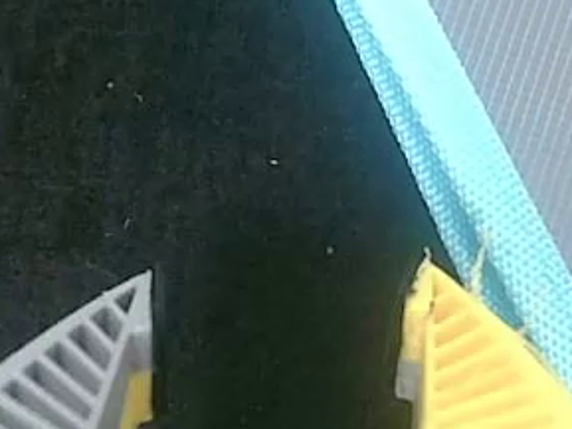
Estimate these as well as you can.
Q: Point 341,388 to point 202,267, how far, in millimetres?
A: About 33 mm, straight-line.
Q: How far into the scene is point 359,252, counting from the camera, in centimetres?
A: I'd estimate 16.5 cm.
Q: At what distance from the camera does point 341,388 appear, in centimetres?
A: 16.1 cm or so.
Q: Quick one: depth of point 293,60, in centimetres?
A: Close to 16.8 cm.
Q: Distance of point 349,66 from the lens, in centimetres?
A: 16.9 cm.
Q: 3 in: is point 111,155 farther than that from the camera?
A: yes
